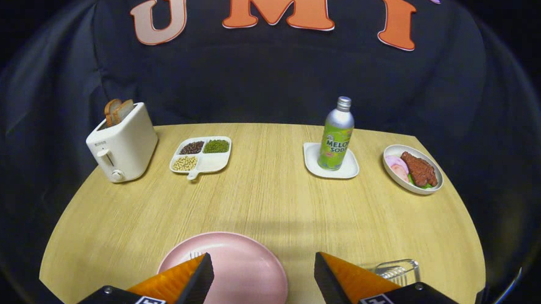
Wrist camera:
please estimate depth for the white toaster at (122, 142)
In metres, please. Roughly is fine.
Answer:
Roughly 0.35 m.
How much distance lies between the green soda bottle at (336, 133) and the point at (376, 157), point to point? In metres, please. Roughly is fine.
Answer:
Around 0.20 m.
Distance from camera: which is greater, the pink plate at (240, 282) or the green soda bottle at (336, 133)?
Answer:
The green soda bottle, by depth.
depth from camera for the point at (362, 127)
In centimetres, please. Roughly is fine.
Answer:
I'd estimate 70 cm.
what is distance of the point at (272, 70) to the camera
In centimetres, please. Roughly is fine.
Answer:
It's about 61 cm away.
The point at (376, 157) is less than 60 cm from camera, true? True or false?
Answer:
True.
